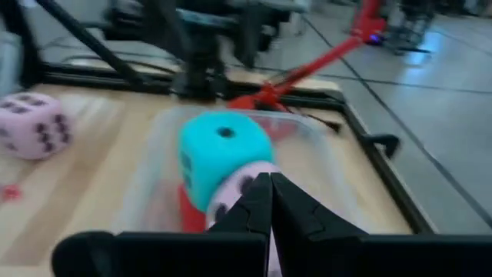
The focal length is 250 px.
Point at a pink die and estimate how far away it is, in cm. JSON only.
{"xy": [34, 126], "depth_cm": 35.7}
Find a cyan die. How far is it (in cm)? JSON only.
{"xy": [224, 141], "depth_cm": 23.5}
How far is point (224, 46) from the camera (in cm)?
54.3
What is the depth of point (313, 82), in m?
0.741
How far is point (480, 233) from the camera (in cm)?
146.4
